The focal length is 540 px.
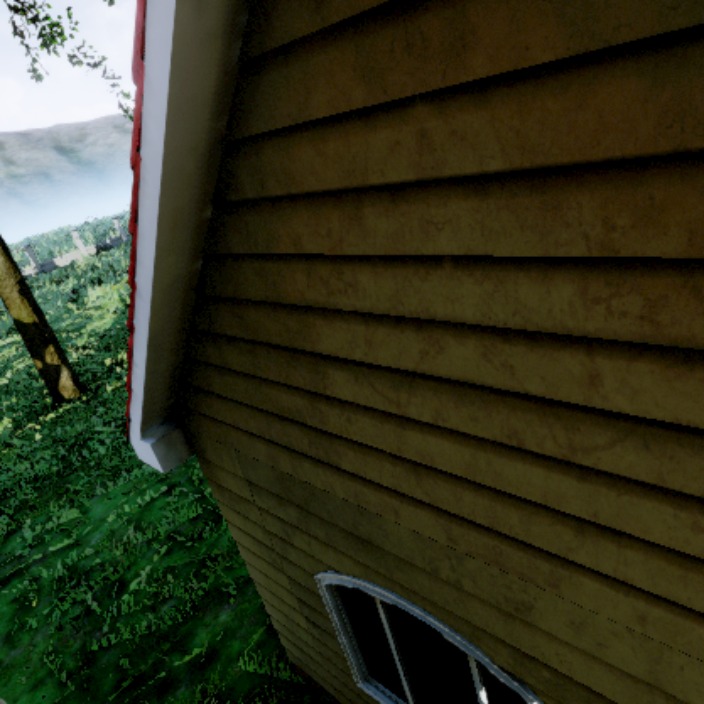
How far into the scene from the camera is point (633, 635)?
6.61ft

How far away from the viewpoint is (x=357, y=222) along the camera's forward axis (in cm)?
205

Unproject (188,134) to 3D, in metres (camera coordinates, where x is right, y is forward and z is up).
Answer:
(-0.65, 2.21, 0.87)

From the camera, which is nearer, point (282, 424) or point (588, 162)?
point (588, 162)

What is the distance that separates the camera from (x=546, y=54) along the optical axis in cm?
132

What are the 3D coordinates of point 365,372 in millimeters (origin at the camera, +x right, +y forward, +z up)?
(69, 2461, -94)

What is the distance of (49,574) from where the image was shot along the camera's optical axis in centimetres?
868

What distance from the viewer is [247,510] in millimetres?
4391

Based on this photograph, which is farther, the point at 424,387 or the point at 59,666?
the point at 59,666

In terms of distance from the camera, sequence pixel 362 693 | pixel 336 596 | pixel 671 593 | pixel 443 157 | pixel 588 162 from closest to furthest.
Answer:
pixel 588 162
pixel 443 157
pixel 671 593
pixel 336 596
pixel 362 693

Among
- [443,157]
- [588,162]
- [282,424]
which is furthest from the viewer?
[282,424]

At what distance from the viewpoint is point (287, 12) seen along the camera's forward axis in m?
1.83

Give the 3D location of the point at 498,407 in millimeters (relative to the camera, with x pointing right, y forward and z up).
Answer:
(552, 1983, -208)

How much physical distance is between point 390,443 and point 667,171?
167cm

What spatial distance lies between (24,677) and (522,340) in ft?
26.6

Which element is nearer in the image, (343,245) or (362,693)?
(343,245)

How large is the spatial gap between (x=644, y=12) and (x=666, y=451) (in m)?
1.17

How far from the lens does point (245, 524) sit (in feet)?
15.1

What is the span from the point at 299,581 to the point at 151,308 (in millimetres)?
2537

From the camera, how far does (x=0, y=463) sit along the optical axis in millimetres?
12446

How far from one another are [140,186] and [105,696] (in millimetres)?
6478

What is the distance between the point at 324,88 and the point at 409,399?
1237mm

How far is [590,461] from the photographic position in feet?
5.88
